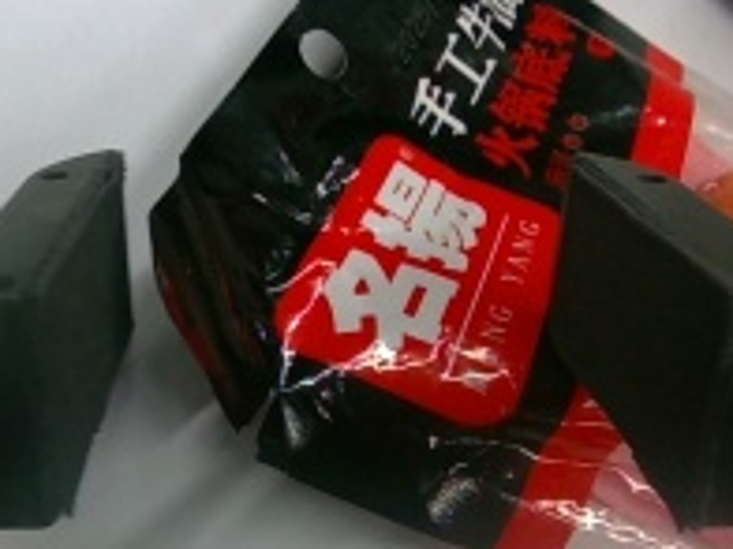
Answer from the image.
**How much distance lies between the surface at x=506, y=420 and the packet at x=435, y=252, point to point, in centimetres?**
I get 2.6cm.

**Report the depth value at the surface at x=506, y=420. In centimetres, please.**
10.3cm from the camera.

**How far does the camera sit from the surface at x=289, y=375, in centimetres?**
9.9cm from the camera.

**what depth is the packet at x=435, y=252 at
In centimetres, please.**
It's about 11.5cm away.

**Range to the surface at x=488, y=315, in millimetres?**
Close to 110mm.

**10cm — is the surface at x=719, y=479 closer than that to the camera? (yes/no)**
Yes.

